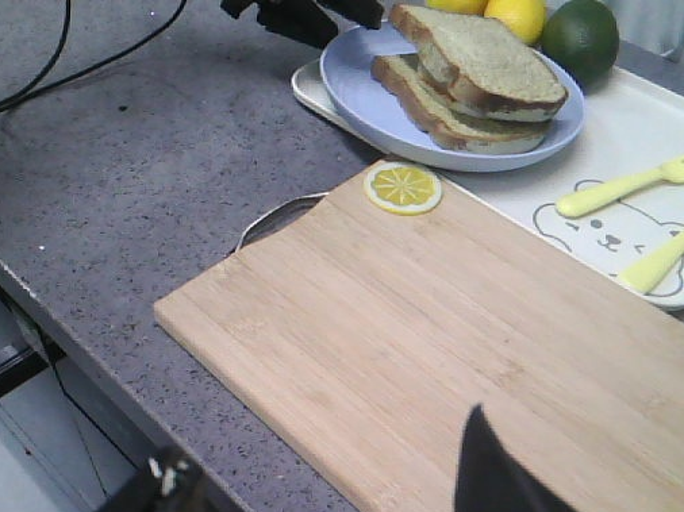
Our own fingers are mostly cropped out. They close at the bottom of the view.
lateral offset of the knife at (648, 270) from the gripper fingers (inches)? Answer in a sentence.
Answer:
Seen from the wrist camera, the knife at (648, 270) is offset from the fingertips by 9.1 inches right.
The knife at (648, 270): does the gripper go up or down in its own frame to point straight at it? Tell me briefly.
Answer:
Move the gripper down.
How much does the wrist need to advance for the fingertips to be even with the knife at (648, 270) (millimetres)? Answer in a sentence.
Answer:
The fingertips would draw level with the knife at (648, 270) after a forward move of 355 millimetres.
